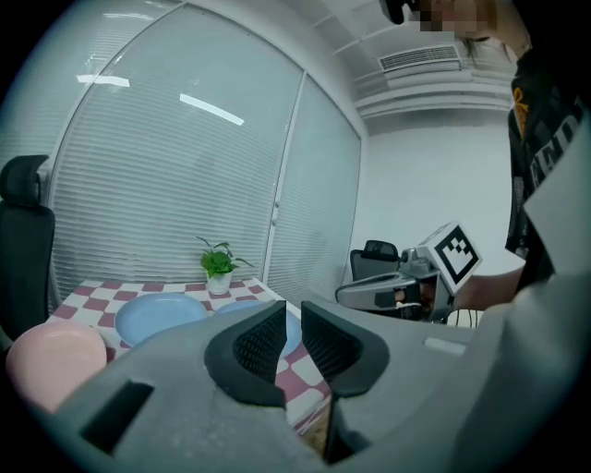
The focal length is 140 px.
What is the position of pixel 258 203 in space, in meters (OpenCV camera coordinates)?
(-0.204, -0.167, 0.737)

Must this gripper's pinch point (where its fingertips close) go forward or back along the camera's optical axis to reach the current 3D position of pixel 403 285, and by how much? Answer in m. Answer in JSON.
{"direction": "forward", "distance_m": 0.020}

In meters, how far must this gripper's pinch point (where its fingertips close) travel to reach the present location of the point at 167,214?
0.64

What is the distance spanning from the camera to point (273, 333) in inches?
3.32

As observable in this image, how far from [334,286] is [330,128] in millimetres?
1615

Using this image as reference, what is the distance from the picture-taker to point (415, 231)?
1.23 metres

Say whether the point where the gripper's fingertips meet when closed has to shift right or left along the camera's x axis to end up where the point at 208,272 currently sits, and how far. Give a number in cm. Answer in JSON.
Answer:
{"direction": "left", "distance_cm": 31.5}

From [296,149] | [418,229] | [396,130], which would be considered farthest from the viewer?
[396,130]

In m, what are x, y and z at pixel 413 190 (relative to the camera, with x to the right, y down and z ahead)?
(1.339, -0.496, 1.271)

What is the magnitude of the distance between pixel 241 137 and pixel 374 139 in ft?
6.27

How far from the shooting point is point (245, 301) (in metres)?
0.42

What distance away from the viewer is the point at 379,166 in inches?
59.96

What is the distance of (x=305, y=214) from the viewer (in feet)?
3.25

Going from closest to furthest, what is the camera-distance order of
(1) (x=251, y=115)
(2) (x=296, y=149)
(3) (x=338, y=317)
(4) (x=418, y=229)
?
1. (3) (x=338, y=317)
2. (1) (x=251, y=115)
3. (2) (x=296, y=149)
4. (4) (x=418, y=229)

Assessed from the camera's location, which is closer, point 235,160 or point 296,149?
point 235,160

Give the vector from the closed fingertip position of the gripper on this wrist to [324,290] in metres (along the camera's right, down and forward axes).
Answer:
(0.282, 0.510, 1.209)

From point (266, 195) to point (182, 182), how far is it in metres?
0.43

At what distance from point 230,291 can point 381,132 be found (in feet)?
8.13

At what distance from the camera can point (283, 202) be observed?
83.8 centimetres

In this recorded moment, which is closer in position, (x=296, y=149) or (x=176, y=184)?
(x=176, y=184)

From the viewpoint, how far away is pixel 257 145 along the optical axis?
67.4cm

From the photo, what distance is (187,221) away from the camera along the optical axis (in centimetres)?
51.0

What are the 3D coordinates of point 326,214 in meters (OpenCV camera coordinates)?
(0.266, -0.168, 1.176)

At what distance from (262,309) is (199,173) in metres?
0.66

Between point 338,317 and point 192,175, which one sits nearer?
point 338,317

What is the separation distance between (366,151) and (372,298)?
6.890 feet

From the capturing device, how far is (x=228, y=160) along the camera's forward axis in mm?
590
